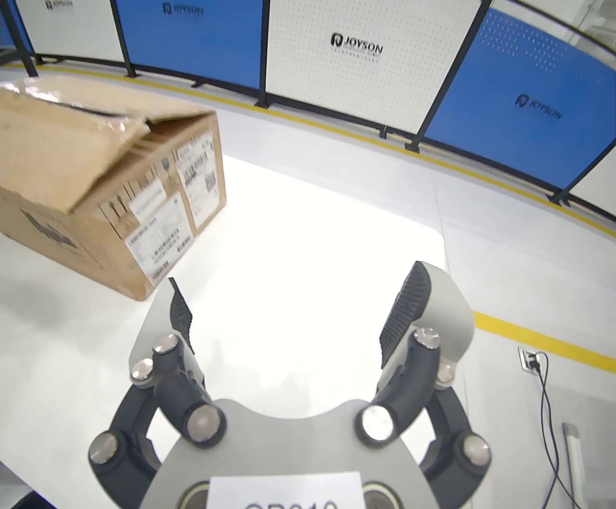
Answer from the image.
<question>Tell me how far into the scene the spot at pixel column 126, row 51 sits, measured from the camera.</question>
<answer>about 215 centimeters</answer>
<question>Tell me how far into the scene the box at pixel column 96, row 192 sits, measured from the camera.</question>
<answer>about 20 centimeters</answer>
<question>Tell me how far into the scene the spot at pixel column 312, row 99 sits, measured from the camera.</question>
<answer>about 215 centimeters</answer>
<question>Tell me how far into the scene the spot at pixel column 327, row 89 sits, measured from the camera.</question>
<answer>about 205 centimeters</answer>
<question>Tell me how far into the scene the spot at pixel column 105, row 292 sits, measured from the camera.</question>
<answer>about 30 centimeters</answer>
<question>Tell me how far into the scene the spot at pixel column 499, row 176 sits, measured from the camera.</question>
<answer>about 210 centimeters</answer>
